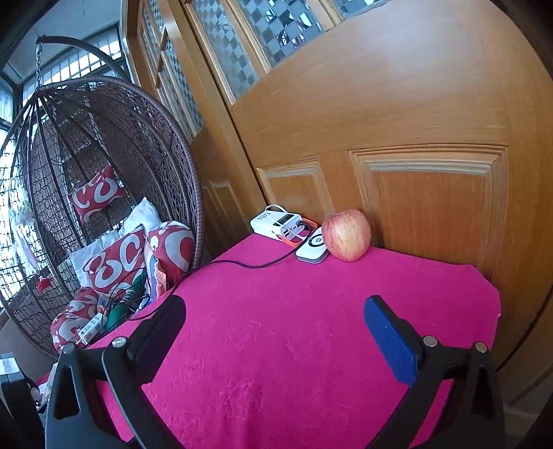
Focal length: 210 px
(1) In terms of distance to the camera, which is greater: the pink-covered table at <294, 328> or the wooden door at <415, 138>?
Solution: pink-covered table
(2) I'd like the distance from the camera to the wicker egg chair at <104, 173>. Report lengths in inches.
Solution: 29.8
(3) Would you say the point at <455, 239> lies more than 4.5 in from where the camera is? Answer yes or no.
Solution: yes
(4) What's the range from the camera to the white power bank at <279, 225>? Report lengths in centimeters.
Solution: 48.5
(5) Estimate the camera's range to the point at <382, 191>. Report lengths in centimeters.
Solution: 29.1
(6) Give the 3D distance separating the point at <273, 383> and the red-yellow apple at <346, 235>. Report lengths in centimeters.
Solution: 23.0
